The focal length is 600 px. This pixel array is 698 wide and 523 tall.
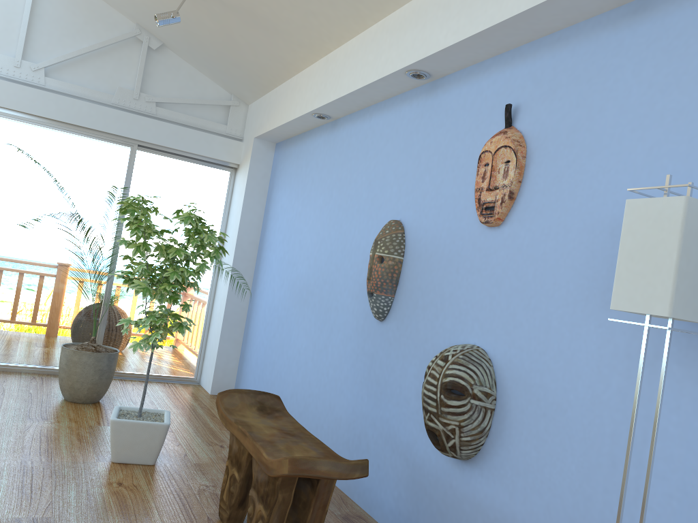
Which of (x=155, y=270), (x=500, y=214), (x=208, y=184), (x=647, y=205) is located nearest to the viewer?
(x=647, y=205)

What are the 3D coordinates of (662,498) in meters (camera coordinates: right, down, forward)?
(0.87, 0.65, 1.67)

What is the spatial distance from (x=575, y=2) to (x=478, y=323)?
124 cm

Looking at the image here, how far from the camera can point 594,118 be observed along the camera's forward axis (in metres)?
2.11

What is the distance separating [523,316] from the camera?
88.7 inches

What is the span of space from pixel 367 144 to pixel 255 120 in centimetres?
185

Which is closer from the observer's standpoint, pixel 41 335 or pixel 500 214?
pixel 500 214

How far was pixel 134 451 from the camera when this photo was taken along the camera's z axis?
311 cm

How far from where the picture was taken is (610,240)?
1962 mm

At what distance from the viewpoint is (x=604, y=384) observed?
6.21 feet

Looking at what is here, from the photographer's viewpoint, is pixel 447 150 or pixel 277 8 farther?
pixel 277 8

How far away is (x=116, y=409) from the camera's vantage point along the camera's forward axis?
3.26 metres

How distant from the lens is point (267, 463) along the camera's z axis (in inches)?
86.5

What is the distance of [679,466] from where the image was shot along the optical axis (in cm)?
164

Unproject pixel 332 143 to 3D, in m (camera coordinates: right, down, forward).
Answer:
(-0.11, -0.81, 4.14)

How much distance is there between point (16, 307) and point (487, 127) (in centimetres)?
394

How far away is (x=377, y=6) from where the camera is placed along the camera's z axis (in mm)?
3198

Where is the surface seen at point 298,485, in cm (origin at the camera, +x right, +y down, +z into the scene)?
(-20, 89, 239)

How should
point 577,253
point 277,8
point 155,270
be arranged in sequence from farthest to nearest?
point 277,8 → point 155,270 → point 577,253

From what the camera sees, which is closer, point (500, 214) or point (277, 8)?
point (500, 214)

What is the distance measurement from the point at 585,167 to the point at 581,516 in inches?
45.3

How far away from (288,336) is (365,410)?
124cm

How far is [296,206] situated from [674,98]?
3.05 meters
